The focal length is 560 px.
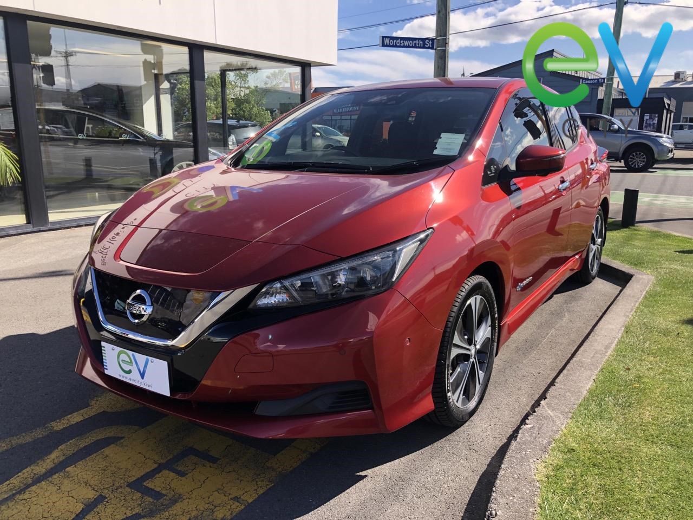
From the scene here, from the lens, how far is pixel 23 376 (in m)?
3.30

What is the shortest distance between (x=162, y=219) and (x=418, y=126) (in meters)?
1.52

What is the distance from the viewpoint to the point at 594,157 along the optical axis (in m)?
4.84

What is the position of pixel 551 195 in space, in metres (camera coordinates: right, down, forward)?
(1.31, -0.41, 3.56)

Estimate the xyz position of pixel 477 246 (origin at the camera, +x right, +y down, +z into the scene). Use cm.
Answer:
(60, -6, 256)

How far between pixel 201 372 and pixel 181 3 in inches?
329

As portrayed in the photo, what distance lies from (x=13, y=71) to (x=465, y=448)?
23.7ft

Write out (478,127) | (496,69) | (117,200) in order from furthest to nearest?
(496,69) > (117,200) > (478,127)

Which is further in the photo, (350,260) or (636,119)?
(636,119)

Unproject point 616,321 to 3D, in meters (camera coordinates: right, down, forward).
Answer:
(1.90, 0.43, 3.91)

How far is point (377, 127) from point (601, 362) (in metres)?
1.93

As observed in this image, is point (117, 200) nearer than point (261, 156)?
No

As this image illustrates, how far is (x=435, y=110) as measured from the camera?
10.8 ft

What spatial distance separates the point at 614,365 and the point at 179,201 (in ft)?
8.58

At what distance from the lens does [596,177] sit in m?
4.75

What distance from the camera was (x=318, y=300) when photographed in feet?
6.84

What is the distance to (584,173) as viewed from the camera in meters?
4.37

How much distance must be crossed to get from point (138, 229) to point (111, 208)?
24.2 ft

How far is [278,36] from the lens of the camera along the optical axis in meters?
10.9

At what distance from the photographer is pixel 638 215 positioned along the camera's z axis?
9.36 m

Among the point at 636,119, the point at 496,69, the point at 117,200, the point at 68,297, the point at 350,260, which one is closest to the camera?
the point at 350,260

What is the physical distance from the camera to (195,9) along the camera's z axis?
29.9 feet
